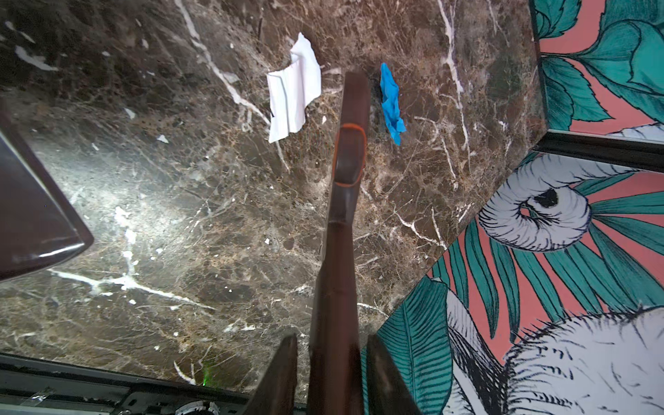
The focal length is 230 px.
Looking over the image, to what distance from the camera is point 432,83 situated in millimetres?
316

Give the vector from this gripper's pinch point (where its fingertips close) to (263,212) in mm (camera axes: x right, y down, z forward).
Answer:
(-79, -54, 190)

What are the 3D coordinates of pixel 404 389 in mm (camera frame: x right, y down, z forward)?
(21, 45, 65)

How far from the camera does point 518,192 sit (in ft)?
1.678

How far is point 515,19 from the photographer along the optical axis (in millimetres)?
331

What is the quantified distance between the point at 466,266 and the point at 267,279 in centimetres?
42.0

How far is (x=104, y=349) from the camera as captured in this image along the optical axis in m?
0.267

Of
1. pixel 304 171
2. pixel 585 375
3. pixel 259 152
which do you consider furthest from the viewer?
pixel 585 375

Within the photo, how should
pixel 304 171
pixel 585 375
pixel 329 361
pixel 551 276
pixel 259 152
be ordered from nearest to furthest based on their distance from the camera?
1. pixel 329 361
2. pixel 259 152
3. pixel 304 171
4. pixel 585 375
5. pixel 551 276

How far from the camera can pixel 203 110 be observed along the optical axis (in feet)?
0.729

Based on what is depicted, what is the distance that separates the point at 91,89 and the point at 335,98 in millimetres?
217

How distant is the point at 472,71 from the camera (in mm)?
334

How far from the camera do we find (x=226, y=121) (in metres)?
0.234

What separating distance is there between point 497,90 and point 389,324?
47.4 cm

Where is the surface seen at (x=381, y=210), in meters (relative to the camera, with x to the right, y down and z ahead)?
(0.081, -0.007, 0.362)

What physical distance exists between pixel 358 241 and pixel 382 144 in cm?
14.1

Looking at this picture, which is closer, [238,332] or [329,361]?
[329,361]

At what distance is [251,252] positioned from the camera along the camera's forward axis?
0.299 metres

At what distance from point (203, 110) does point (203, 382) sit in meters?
0.363

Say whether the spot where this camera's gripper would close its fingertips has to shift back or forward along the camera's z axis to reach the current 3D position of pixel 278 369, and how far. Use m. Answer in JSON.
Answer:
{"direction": "back", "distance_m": 0.026}

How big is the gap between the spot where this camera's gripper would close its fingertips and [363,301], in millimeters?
350

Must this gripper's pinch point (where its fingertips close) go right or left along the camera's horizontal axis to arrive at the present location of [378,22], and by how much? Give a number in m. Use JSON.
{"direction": "right", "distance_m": 0.056}

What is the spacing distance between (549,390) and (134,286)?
56.8 cm

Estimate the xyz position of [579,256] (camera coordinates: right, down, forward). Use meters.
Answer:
(0.425, 0.064, 0.395)

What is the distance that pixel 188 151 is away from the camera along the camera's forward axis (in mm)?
230

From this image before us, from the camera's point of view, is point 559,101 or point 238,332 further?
point 559,101

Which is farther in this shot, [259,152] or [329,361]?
[259,152]
